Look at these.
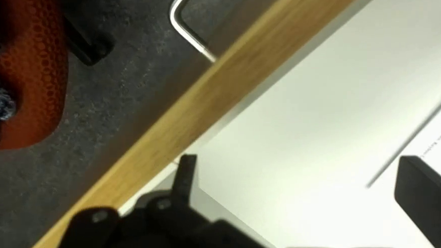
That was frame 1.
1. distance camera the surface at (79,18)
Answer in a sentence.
The camera is separated from the surface at (79,18) by 1067 millimetres.
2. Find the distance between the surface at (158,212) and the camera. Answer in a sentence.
The distance between the lens and the surface at (158,212) is 112 millimetres.
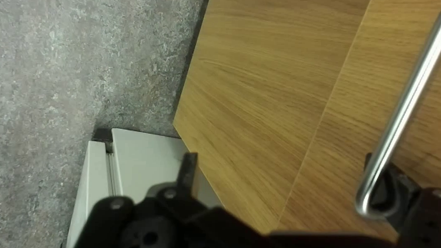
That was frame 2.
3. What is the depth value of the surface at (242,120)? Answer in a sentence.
The estimated depth of the surface at (242,120) from the camera is 466 millimetres.
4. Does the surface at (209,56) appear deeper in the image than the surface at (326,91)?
Yes.
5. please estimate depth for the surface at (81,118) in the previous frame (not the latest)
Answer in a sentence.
The image puts the surface at (81,118) in the previous frame (not the latest) at a depth of 1270 millimetres.
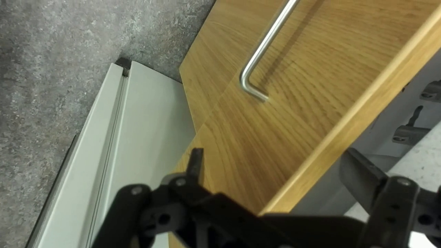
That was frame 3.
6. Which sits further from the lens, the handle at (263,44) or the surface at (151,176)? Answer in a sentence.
Of the surface at (151,176) and the handle at (263,44), the more remote from the camera is the surface at (151,176).
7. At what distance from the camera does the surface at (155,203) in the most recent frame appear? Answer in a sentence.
The depth of the surface at (155,203) in the most recent frame is 110 millimetres.
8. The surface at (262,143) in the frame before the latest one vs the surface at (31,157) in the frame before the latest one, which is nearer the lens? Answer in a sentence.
Between the surface at (31,157) in the frame before the latest one and the surface at (262,143) in the frame before the latest one, the nearer to the camera turns out to be the surface at (262,143) in the frame before the latest one.
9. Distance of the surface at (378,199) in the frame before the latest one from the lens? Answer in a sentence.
The depth of the surface at (378,199) in the frame before the latest one is 144 millimetres.
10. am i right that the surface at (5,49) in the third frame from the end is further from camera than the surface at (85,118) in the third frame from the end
No.
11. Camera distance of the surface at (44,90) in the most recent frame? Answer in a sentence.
The distance from the camera to the surface at (44,90) in the most recent frame comes out to 885 millimetres.
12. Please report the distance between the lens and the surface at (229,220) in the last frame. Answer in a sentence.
The distance from the camera to the surface at (229,220) in the last frame comes out to 85 millimetres.
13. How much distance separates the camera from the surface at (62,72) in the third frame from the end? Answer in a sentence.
Along the camera's viewing axis, the surface at (62,72) in the third frame from the end is 652 millimetres out.
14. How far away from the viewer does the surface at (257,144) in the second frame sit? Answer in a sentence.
The surface at (257,144) in the second frame appears at a camera distance of 413 millimetres.
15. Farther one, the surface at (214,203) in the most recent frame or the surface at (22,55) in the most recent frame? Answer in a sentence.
Of the surface at (214,203) in the most recent frame and the surface at (22,55) in the most recent frame, the more distant from the viewpoint is the surface at (22,55) in the most recent frame.
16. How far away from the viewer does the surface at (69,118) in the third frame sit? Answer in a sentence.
Relative to the camera, the surface at (69,118) in the third frame sits at a depth of 954 millimetres.
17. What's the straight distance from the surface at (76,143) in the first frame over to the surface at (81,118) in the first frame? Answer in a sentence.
A straight line from the surface at (76,143) in the first frame to the surface at (81,118) in the first frame would be 114 millimetres long.
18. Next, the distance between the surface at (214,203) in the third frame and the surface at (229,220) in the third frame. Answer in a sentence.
The surface at (229,220) in the third frame lies at a distance from the surface at (214,203) in the third frame of about 10 millimetres.
